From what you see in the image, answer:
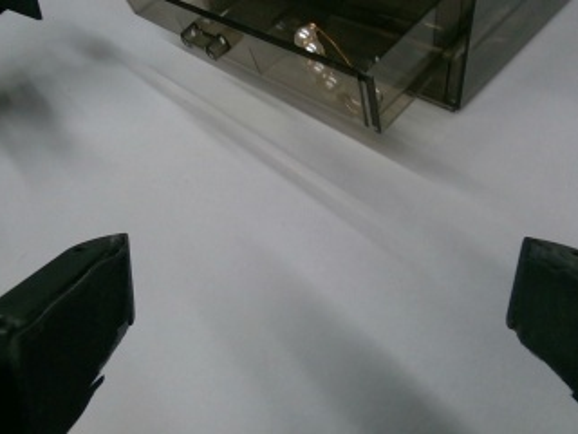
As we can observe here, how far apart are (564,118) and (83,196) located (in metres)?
0.27

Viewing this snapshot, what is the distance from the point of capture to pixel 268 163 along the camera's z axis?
0.724 ft

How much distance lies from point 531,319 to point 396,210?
0.10 meters

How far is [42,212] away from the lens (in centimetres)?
24.6

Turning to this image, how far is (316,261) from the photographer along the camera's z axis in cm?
18.0

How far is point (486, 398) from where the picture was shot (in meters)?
0.14

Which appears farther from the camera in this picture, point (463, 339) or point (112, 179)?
point (112, 179)

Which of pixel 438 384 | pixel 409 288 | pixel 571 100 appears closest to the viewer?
pixel 438 384

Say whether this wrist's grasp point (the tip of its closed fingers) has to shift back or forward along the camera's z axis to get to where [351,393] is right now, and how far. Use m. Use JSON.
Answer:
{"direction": "forward", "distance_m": 0.034}

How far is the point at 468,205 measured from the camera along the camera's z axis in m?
0.18

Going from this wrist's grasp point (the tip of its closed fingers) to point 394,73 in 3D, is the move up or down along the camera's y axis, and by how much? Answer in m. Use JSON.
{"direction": "up", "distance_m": 0.066}

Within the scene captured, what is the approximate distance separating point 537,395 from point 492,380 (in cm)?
1.4

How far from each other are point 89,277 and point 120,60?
1.022ft

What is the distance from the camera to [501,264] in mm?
159

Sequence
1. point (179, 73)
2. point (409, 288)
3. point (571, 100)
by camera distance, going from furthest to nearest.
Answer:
point (179, 73)
point (571, 100)
point (409, 288)

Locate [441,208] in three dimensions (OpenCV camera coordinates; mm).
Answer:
(69, -4, 179)

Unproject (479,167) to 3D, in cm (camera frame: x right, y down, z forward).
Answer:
(9.0, -2.3, 18.7)

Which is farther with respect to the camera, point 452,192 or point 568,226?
point 452,192

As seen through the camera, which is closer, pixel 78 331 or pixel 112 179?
pixel 78 331

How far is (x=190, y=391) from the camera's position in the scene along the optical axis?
16.2cm

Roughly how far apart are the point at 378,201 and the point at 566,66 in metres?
0.13

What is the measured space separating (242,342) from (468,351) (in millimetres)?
89

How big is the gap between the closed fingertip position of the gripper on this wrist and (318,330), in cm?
6.3

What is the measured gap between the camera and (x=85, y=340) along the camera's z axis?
69 mm

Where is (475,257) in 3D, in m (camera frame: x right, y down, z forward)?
(0.077, 0.017, 0.163)

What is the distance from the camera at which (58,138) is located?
0.941 feet

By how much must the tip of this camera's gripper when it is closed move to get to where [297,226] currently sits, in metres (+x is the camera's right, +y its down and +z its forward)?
(-0.002, -0.004, 0.080)
